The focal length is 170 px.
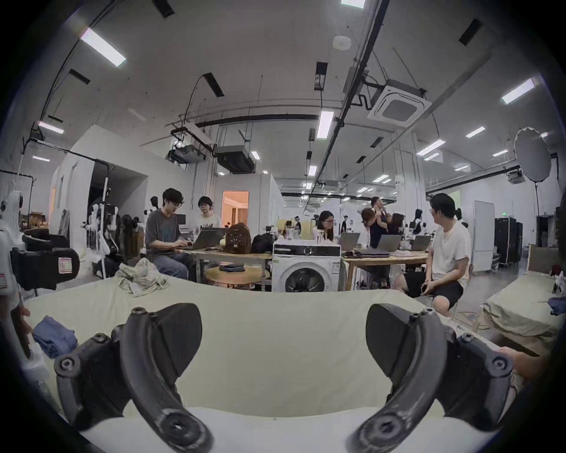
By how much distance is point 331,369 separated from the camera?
351 mm

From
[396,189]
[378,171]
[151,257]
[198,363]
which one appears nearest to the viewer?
[198,363]

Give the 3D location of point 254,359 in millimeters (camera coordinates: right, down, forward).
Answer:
(-87, 401, 399)

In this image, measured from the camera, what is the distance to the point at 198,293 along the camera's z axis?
2.836 ft

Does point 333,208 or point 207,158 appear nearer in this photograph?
point 207,158

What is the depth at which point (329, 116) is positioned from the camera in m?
3.015

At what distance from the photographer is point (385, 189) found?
6934mm

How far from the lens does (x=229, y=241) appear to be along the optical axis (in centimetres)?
144.1

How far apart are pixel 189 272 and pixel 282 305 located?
53.63 inches

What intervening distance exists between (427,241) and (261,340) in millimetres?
2271

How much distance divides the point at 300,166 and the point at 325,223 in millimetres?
6847

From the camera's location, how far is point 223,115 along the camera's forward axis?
193.99 inches

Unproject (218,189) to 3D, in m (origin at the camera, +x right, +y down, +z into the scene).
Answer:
(-2.558, -1.472, 6.281)

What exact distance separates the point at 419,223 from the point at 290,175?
253.33 inches

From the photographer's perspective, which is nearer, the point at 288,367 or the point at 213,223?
the point at 288,367

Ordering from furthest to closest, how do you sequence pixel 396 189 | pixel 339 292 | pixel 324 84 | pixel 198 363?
pixel 396 189, pixel 324 84, pixel 339 292, pixel 198 363

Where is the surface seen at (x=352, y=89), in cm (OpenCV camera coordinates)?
(132.6, -260.4, 230.9)

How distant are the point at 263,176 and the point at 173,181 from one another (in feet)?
11.128

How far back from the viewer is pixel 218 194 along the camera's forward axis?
627.4 centimetres

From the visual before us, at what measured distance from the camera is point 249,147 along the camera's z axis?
284.08 inches

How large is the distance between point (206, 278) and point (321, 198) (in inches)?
298.71

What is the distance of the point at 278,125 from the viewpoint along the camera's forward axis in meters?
6.026

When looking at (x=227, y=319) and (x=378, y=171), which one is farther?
(x=378, y=171)
